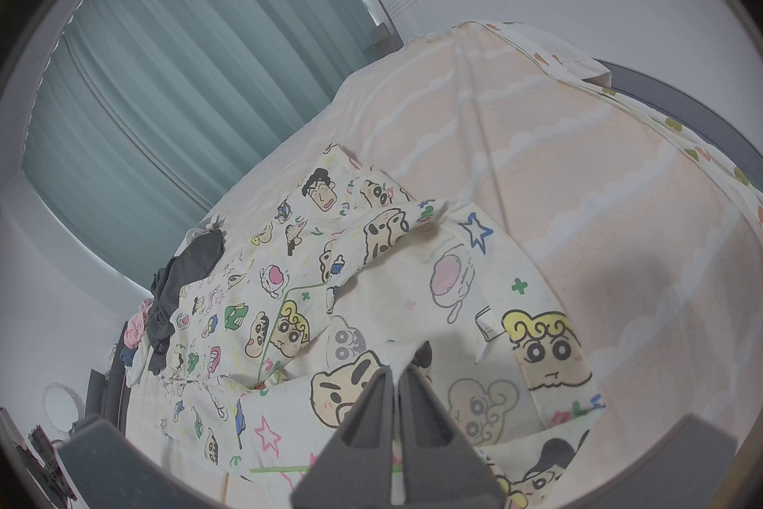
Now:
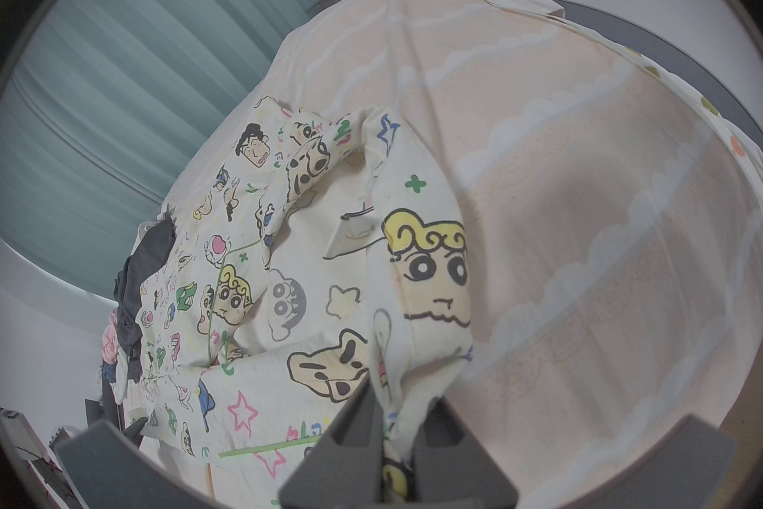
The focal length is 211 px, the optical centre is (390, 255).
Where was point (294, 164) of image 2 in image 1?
[373, 230]
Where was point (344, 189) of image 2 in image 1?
[412, 253]
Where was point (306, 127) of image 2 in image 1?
[377, 187]
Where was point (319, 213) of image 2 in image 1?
[385, 273]
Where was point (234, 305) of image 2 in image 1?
[291, 339]
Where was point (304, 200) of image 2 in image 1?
[375, 262]
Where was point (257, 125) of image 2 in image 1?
[325, 171]
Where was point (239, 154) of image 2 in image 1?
[305, 194]
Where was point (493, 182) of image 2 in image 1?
[547, 272]
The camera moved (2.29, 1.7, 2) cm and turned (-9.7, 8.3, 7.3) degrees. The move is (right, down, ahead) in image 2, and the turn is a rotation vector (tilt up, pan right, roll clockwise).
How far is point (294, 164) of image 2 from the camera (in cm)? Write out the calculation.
Match in image 1: (373, 230)
Lens distortion: too large to triangulate
Estimated depth ≈ 12.7 cm
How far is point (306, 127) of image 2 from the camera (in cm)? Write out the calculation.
Match in image 1: (377, 187)
Lens distortion: too large to triangulate
Estimated depth ≈ 16.1 cm
